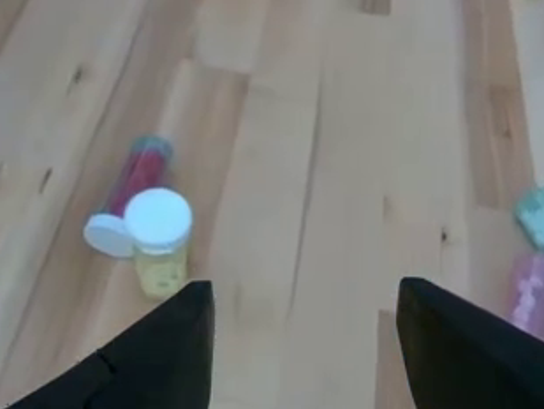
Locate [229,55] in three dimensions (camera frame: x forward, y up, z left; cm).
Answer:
(36.8, 9.6, 2.8)

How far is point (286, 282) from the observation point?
284mm

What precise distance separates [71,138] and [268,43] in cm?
14.4

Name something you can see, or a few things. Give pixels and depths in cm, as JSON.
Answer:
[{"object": "yellow bottle", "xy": [159, 233], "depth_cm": 22.1}]

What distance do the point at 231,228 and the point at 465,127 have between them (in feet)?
0.536

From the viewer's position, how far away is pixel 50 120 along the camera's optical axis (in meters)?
0.323

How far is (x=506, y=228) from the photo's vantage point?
1.041ft

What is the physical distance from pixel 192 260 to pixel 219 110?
0.101 m

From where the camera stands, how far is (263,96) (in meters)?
0.351

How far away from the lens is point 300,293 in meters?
0.281

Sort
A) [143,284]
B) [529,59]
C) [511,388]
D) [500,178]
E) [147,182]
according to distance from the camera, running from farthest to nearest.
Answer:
[529,59] > [500,178] > [147,182] > [143,284] > [511,388]

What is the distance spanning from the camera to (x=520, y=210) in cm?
31.9

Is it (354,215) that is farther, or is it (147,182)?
(354,215)

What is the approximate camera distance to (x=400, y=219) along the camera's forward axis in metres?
0.312

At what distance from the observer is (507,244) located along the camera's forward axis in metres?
0.312

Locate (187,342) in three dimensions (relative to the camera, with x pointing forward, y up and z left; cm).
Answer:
(8.0, -1.9, 1.2)

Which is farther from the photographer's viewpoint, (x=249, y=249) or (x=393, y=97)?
(x=393, y=97)

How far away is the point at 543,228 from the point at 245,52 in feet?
0.678
